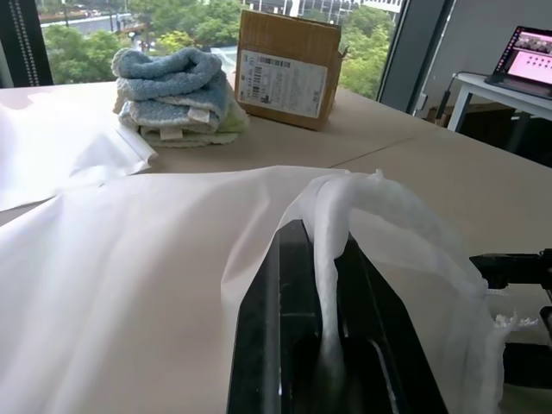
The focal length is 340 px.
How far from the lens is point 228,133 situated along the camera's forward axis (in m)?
0.409

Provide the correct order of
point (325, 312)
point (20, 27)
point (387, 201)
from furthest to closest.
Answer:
point (20, 27) > point (387, 201) > point (325, 312)

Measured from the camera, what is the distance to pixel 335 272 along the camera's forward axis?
6.6cm

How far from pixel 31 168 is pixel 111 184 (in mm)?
74

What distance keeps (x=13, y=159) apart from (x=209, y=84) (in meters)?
0.198

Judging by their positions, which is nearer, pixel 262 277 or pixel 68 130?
pixel 262 277

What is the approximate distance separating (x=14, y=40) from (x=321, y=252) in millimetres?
845

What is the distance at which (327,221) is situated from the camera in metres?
0.073

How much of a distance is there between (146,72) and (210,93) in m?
0.068

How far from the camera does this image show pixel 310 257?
0.070 meters

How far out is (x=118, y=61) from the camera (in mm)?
357

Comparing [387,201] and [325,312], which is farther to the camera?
[387,201]

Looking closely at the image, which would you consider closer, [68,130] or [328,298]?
[328,298]

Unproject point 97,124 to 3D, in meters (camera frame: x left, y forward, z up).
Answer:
(0.184, 0.355, 0.088)

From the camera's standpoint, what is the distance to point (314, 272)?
0.067 metres

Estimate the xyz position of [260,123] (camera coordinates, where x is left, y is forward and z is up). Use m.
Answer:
(0.020, 0.477, 0.118)

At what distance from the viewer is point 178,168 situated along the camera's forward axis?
13.28 inches

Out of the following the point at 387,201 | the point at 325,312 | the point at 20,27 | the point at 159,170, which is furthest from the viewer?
the point at 20,27

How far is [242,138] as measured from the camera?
426 mm

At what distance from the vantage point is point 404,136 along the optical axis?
1.694ft

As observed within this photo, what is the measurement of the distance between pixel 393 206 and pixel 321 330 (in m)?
0.046

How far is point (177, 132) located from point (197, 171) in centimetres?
5.3

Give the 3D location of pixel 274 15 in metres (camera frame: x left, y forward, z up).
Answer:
(-0.001, 0.415, 0.237)
